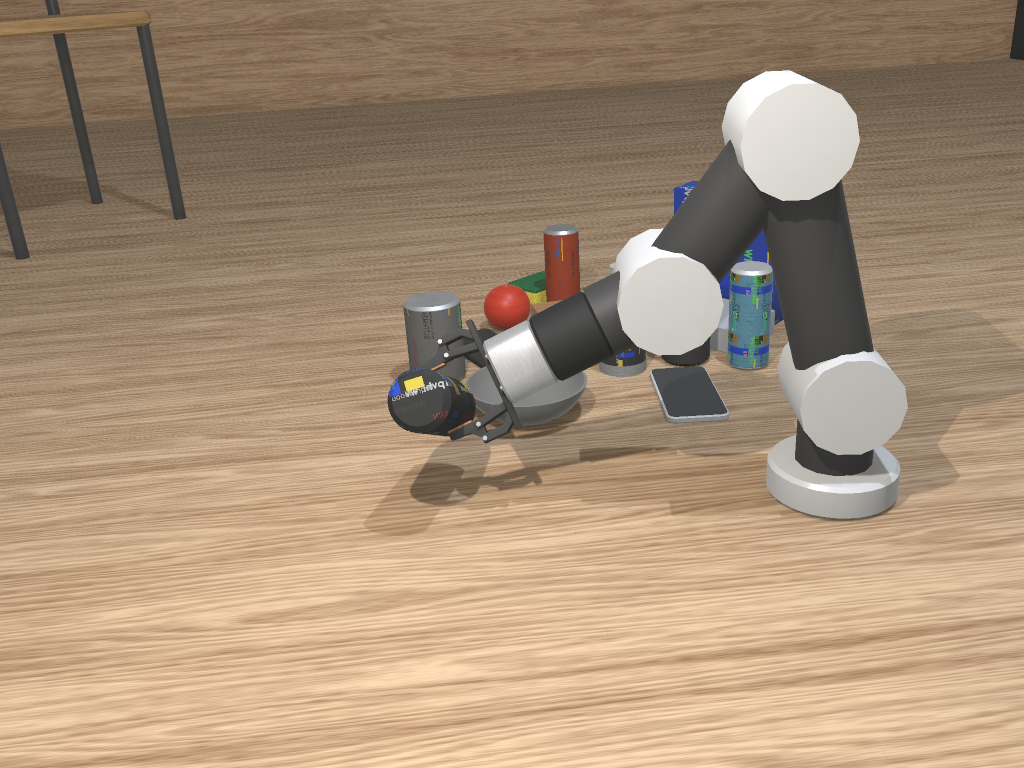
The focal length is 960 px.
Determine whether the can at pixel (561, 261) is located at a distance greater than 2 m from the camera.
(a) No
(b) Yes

a

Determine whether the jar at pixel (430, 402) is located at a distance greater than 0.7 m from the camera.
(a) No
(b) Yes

b

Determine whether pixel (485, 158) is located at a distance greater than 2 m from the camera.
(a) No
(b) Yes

b

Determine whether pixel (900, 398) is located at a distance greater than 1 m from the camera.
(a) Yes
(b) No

b

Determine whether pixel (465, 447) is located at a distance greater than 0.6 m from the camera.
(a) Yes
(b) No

a

